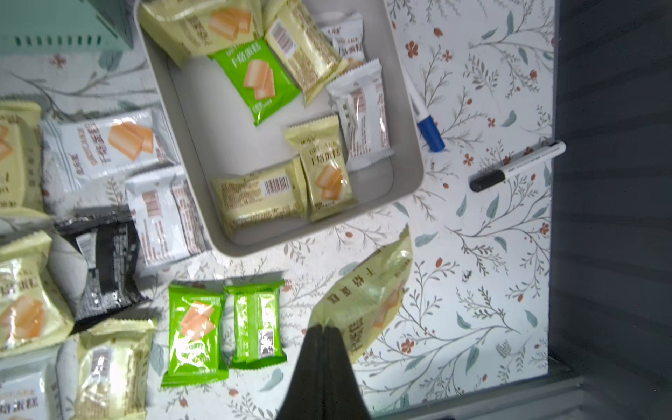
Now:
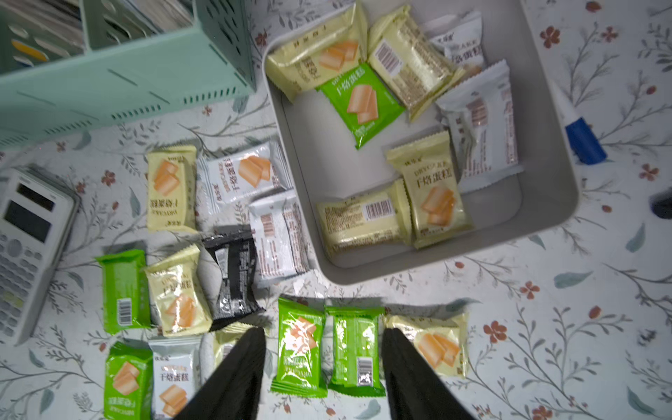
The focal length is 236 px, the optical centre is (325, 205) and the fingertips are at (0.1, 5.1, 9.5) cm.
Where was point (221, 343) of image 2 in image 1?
[88, 348]
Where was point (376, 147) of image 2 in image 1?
[275, 125]
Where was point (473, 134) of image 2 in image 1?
[355, 120]
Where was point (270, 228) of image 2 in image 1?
[154, 206]
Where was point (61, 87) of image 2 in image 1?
out of view
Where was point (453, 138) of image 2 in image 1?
[342, 122]
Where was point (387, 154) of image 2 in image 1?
[285, 132]
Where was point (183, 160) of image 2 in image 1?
[18, 120]
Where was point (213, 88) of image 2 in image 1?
[65, 31]
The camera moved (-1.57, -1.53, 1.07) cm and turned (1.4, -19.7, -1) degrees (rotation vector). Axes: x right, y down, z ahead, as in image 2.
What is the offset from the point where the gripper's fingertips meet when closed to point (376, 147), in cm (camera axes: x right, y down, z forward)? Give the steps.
Same point in image 1: (275, 125)
Lens distortion: small
Corrected for the turn = (275, 125) rotated by (-1.4, 19.7, 1) degrees = (358, 132)
Disparity in x = 358 - 376 = -18 px
Pixels from centre = 358 - 325 = 33 px
Depth = (focal length × move right - pixels from centre × move ahead) / disparity = (236 × (-1.57) - 33 × 1.07) / (-18) = (-370.52 - 35.31) / (-18) = -405.83 / (-18) = 22.5 cm
Right of the camera ≈ 4.9 cm
Down from the camera ≈ -5.2 cm
Offset = (right, down, depth) - fingertips = (4.9, -5.2, 22.5) - (0.1, 5.1, 9.5) = (4.8, -10.3, 13.0) cm
Between the fingers? no
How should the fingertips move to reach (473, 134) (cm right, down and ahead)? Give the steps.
Same point in image 1: (355, 120)
Lens distortion: small
Corrected for the turn = (355, 120) rotated by (-1.4, 19.7, 1) degrees = (446, 119)
Disparity in x = 446 - 473 = -27 px
Pixels from centre = 446 - 325 = 121 px
Depth = (focal length × move right - pixels from centre × move ahead) / disparity = (236 × (-1.57) - 121 × 1.07) / (-27) = (-370.52 - 129.47) / (-27) = -499.99 / (-27) = 18.5 cm
Right of the camera ≈ 11.6 cm
Down from the camera ≈ -5.2 cm
Offset = (right, down, depth) - fingertips = (11.6, -5.2, 18.5) - (0.1, 5.1, 9.5) = (11.5, -10.3, 9.0) cm
Between the fingers? no
